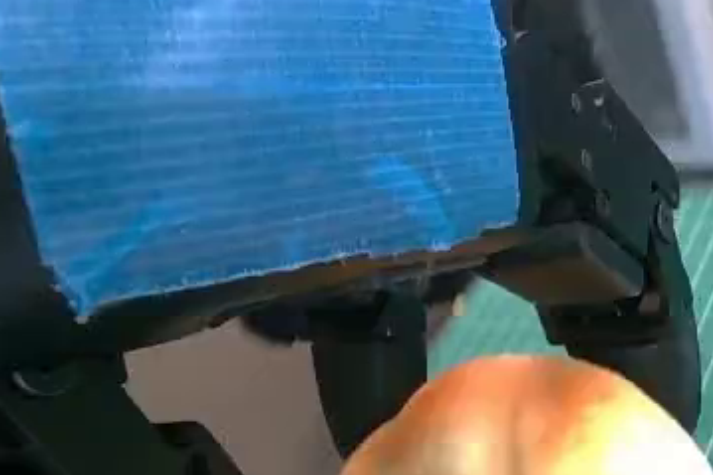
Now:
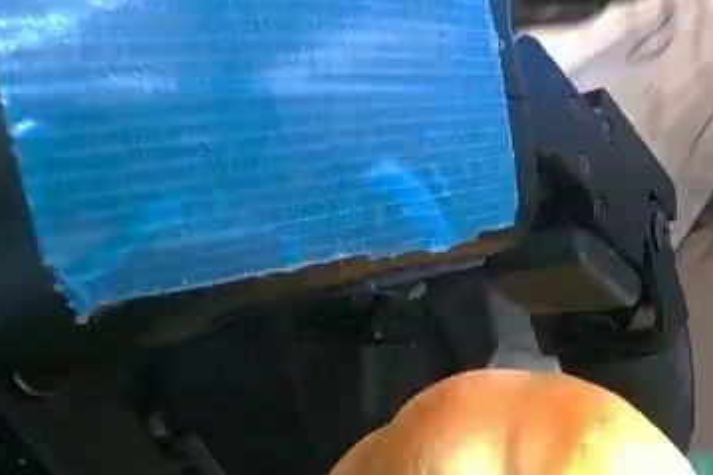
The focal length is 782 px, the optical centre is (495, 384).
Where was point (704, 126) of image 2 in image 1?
out of view
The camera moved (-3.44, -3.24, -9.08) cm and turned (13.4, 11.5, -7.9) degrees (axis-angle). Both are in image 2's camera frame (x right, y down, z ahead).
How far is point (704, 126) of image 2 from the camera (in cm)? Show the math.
Match in image 1: out of view, so can't triangulate
Depth ≈ 238.6 cm
